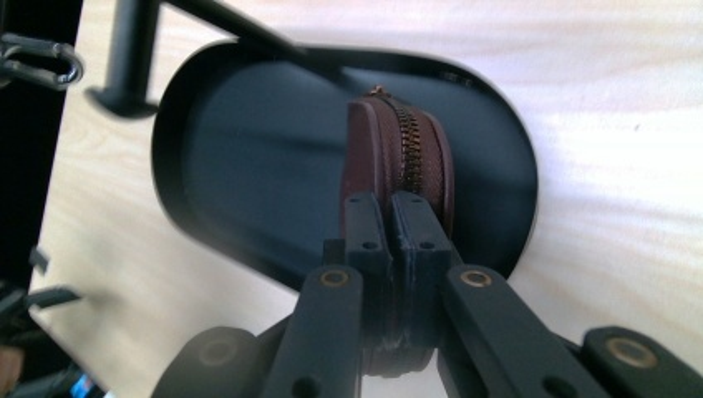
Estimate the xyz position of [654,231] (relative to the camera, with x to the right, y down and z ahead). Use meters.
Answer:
(0.139, 0.014, 0.163)

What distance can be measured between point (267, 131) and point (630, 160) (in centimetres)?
22.7

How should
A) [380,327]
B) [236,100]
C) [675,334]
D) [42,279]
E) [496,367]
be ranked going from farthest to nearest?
[42,279] > [236,100] > [675,334] > [380,327] > [496,367]

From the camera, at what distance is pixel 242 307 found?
28.4 centimetres

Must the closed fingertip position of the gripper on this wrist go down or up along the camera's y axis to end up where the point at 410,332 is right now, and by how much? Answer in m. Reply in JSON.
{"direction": "down", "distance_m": 0.022}

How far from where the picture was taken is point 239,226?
11.40 inches

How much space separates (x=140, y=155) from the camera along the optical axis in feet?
1.191

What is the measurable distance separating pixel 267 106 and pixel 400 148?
0.562ft

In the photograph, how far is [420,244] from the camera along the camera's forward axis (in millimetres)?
83

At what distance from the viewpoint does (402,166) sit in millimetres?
135

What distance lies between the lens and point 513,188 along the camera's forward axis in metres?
0.191

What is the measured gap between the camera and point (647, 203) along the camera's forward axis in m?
0.164

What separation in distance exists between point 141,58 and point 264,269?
16.5 centimetres

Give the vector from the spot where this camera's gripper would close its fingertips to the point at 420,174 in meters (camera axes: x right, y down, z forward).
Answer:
(0.018, -0.018, 0.024)

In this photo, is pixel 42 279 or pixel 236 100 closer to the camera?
pixel 236 100

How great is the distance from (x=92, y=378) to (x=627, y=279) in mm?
491

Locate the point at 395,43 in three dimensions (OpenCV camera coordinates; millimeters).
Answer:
(29, -100, 229)

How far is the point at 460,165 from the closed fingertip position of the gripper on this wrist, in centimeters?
11.0

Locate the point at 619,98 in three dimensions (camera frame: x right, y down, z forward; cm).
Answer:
(12.9, -4.9, 17.1)

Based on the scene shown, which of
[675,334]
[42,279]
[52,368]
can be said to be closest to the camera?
[675,334]

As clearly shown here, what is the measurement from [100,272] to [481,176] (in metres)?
0.407

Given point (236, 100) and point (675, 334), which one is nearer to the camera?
point (675, 334)

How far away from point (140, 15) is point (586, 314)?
24.1 cm

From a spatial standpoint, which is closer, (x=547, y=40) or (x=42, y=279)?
(x=547, y=40)

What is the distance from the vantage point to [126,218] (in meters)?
0.370

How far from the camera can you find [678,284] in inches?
6.22

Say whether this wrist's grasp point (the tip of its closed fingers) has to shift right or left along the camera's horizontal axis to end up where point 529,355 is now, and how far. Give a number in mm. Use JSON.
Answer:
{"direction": "right", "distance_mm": 17}
